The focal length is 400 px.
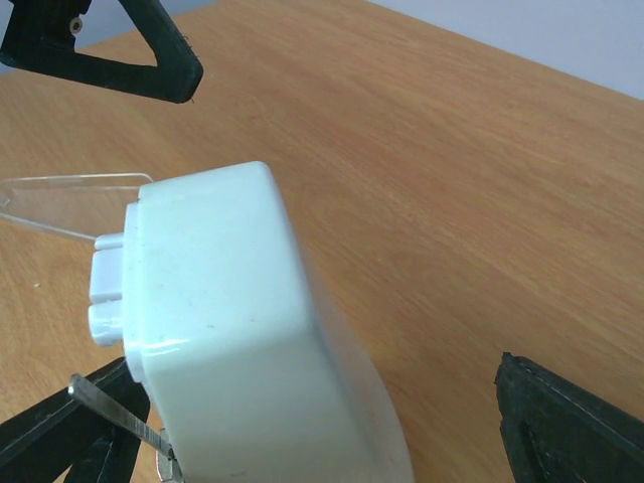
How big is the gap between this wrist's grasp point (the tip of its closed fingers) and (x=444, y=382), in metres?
0.175

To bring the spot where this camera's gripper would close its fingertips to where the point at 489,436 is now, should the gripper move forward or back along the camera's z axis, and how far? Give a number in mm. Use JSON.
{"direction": "forward", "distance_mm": 127}

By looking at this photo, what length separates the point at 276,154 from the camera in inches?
15.18

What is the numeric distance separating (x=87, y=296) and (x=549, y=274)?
0.343m

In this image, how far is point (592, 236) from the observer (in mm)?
312

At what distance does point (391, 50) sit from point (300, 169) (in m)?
0.260

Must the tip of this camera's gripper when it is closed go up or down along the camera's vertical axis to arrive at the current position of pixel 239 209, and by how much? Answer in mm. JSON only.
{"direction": "up", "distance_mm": 39}

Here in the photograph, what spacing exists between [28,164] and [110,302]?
0.419 metres

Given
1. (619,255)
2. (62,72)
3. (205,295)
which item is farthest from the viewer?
(619,255)

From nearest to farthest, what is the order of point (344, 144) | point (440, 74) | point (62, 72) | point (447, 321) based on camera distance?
1. point (62, 72)
2. point (447, 321)
3. point (344, 144)
4. point (440, 74)

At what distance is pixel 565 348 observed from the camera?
0.834ft

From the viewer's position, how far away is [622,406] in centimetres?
23.1

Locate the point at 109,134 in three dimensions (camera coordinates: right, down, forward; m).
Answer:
(-0.221, -0.110, 0.413)

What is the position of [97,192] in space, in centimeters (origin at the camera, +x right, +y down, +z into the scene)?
(-20.1, -4.2, 35.6)

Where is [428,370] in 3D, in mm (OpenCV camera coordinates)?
(68, 83, 247)

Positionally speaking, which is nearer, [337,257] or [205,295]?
[205,295]

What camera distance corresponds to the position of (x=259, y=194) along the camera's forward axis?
0.069 m

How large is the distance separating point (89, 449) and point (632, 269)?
352 millimetres

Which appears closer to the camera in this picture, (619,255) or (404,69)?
(619,255)

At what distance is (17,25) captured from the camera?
0.462 feet

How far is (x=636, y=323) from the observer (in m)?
0.264

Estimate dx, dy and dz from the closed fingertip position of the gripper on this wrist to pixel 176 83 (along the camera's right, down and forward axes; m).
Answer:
(-0.051, -0.088, 0.042)

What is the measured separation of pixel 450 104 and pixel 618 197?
0.187 m

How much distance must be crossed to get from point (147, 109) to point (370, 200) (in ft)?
0.924

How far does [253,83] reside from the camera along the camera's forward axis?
473 millimetres

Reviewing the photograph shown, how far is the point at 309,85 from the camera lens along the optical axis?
0.467 metres

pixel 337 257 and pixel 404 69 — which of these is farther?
pixel 404 69
